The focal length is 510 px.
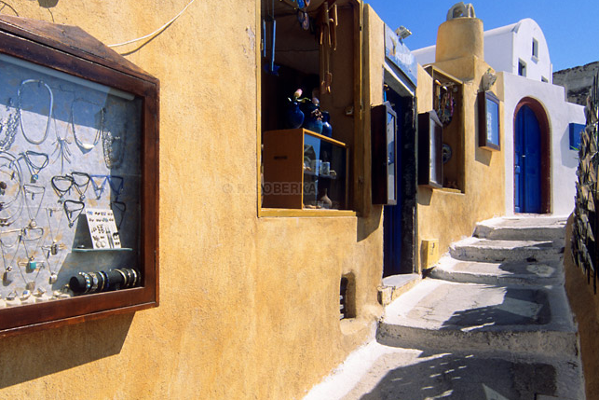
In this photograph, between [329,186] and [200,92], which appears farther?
[329,186]

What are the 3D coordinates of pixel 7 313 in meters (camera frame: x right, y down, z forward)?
(-0.92, 0.36, 1.55)

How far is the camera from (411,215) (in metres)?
6.82

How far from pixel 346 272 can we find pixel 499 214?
7.19 metres

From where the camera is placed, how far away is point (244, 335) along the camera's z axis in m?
3.16

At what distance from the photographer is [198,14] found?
9.01 ft

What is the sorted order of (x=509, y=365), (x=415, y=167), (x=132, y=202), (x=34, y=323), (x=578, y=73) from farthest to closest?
1. (x=578, y=73)
2. (x=415, y=167)
3. (x=509, y=365)
4. (x=132, y=202)
5. (x=34, y=323)

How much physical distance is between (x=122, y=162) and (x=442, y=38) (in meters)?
9.38

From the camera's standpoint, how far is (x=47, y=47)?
1685 millimetres

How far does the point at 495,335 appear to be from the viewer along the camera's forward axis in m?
4.79

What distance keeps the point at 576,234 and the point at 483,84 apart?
593 cm

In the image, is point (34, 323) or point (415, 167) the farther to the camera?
point (415, 167)

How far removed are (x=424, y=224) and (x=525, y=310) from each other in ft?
6.87

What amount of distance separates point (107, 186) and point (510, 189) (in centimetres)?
1088

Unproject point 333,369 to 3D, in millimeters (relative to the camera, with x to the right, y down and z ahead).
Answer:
(286, 1478, 4488)

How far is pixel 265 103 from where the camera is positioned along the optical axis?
6.38 meters

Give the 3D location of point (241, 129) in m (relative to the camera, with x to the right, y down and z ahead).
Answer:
(-0.37, -0.45, 3.18)

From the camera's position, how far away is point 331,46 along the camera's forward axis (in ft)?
17.7

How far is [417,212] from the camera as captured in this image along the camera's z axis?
692cm

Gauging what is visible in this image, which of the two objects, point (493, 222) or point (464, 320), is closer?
point (464, 320)

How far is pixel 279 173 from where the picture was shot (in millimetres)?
4419

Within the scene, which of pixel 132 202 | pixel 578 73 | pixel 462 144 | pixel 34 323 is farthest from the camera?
pixel 578 73

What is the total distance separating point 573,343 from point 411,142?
3045mm
